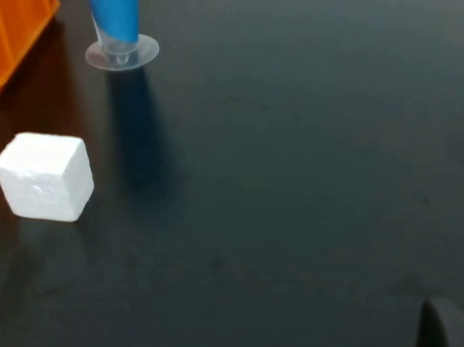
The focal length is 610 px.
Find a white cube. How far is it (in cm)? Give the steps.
Position in the image: (43, 169)
Edges: (40, 218), (47, 135)
Size in pixels = sqrt((47 - 40)**2 + (218 - 135)**2) = 83 px
Physical size ~ 4.1 cm
Distance from the camera = focal length * physical size / size in pixels = 610 * 4.1 / 83 = 30.1 cm
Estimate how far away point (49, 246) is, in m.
0.291
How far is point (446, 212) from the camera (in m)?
0.293
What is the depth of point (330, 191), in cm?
31.1
